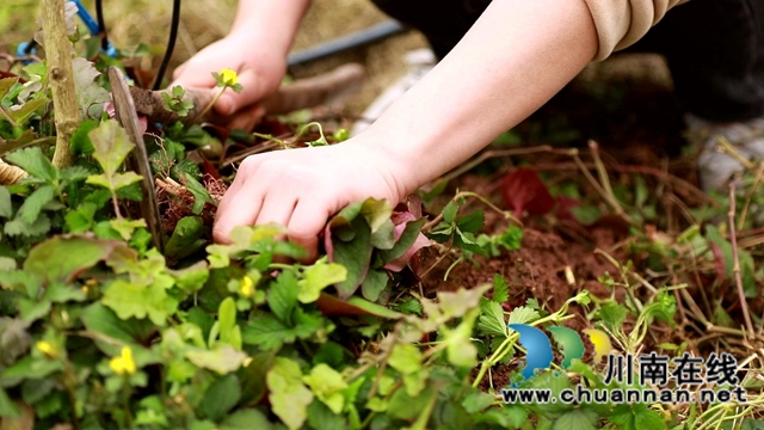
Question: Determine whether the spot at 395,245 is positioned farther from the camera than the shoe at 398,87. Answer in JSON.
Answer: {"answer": false}

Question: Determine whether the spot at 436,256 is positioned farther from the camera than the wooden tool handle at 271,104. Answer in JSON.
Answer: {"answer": false}

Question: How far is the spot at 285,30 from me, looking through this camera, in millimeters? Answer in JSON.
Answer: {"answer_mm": 784}

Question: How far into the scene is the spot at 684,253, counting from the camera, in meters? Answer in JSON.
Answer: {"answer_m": 0.755}

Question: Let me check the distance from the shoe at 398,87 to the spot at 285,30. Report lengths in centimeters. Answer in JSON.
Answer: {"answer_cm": 25.0}

